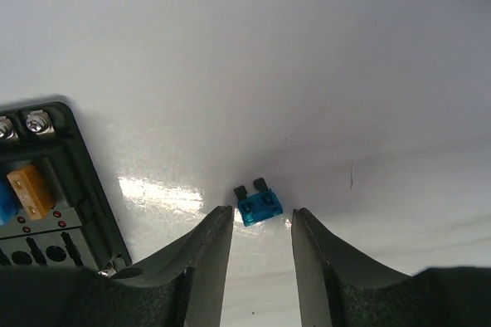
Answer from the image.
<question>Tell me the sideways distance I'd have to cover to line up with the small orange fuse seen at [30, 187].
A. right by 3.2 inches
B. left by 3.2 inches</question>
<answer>B.</answer>
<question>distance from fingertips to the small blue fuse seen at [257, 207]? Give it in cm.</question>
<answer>0.3 centimeters</answer>
